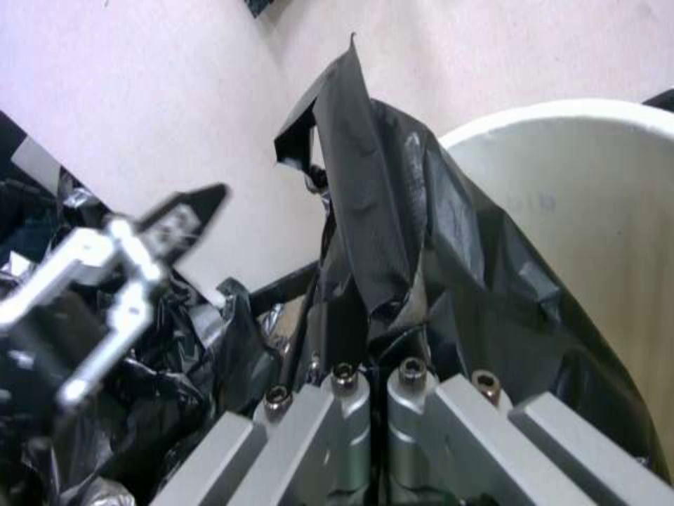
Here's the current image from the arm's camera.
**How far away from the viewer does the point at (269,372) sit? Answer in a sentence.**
I'd estimate 0.638 m.

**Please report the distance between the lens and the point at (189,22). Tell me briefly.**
Estimated at 0.436 m.

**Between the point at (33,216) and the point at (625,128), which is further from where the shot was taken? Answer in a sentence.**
It's the point at (33,216).

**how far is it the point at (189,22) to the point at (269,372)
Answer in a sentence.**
That's roughly 0.439 m.

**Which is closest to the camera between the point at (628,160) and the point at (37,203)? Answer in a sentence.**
It's the point at (628,160).

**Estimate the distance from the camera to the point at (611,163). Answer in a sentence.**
That's 0.257 m.

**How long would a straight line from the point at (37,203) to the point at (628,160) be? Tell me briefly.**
1.166 m

